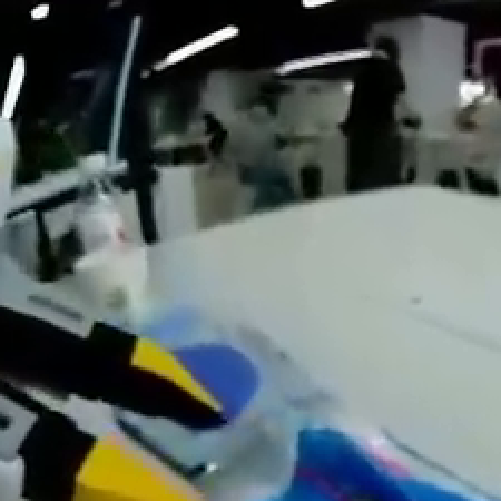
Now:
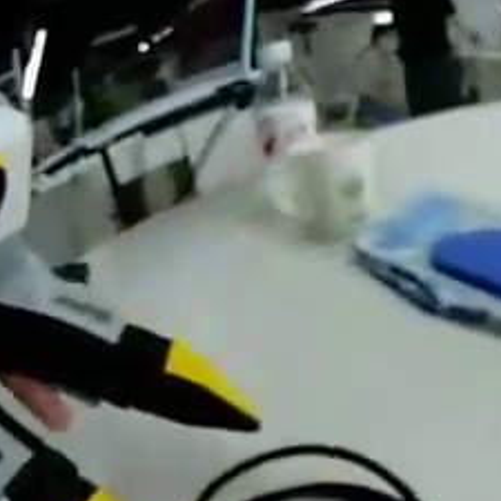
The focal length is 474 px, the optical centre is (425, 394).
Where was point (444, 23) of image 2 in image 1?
[393, 100]
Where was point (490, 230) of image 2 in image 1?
[208, 344]
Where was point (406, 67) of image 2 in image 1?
[349, 143]
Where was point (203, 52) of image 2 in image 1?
[95, 134]
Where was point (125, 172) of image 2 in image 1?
[57, 225]
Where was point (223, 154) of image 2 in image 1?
hidden
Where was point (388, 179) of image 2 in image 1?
[196, 279]
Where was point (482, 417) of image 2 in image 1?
out of view
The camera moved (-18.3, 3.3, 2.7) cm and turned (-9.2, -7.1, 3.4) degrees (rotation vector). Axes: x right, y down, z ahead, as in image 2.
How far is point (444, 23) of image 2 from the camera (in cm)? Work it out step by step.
In image 1: (393, 100)
Lens distortion: too large to triangulate
Estimated depth ≈ 259.3 cm
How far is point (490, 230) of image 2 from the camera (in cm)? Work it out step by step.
In image 1: (208, 344)
Lens distortion: too large to triangulate
Estimated depth ≈ 32.9 cm
